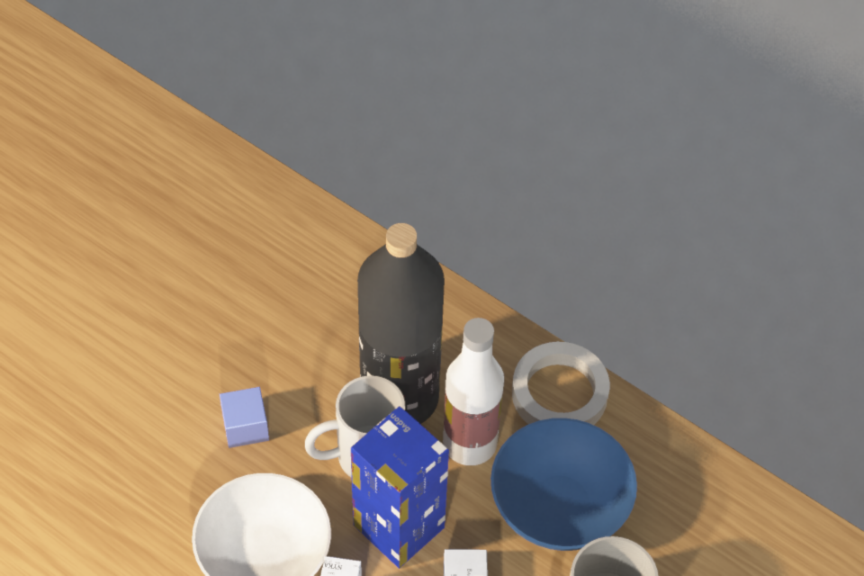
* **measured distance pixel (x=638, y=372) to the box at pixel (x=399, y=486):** 1.4 metres
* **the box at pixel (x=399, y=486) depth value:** 1.7 metres
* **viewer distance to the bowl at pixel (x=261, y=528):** 1.9 metres
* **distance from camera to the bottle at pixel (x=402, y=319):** 1.8 metres
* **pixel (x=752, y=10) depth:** 3.5 metres
